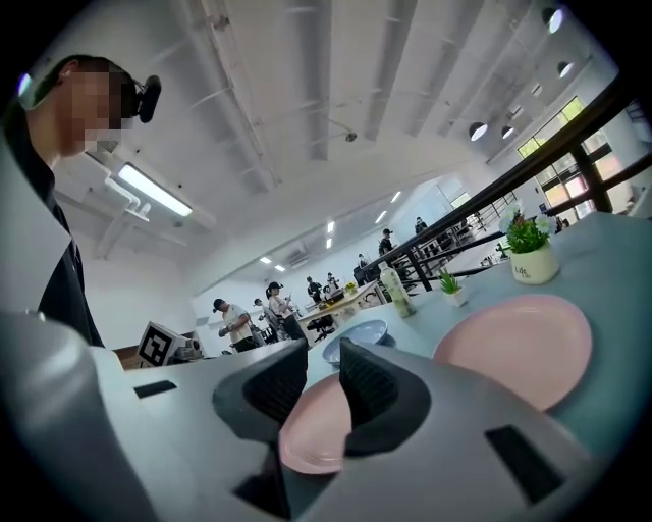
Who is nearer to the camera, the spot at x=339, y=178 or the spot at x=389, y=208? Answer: That would be the spot at x=339, y=178.
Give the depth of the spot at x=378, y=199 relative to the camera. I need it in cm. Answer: I'd say 309 cm.
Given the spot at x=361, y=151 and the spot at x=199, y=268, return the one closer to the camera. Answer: Pretty sure it's the spot at x=199, y=268.
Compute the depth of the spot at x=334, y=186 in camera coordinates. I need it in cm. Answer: About 303 cm.
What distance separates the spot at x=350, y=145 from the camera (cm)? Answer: Maybe 301 cm.
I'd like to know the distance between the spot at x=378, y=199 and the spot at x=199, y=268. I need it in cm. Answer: Looks like 413 cm.
